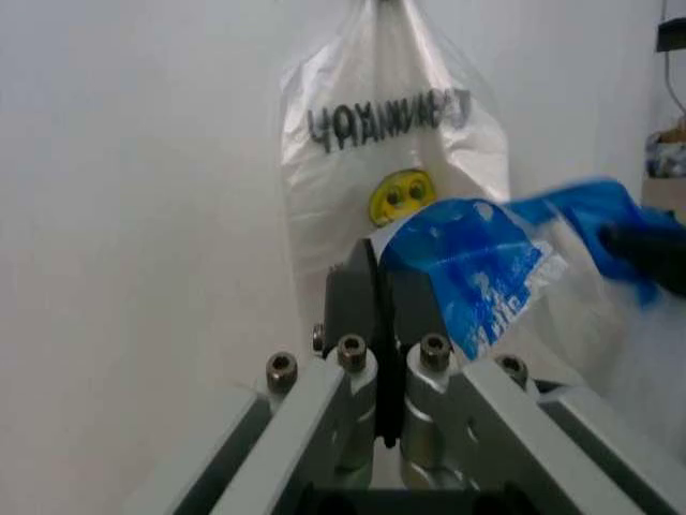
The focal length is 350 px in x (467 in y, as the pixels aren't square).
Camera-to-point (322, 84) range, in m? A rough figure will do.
0.41 meters.

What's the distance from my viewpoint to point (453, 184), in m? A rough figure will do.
0.41 meters.

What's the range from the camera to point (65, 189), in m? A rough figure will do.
0.36 meters.

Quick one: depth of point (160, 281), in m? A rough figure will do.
0.40 meters.

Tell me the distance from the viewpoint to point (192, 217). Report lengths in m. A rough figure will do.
0.40 meters.

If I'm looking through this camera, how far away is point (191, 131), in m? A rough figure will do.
0.39 meters.

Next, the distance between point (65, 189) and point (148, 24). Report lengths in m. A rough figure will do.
0.16 meters.

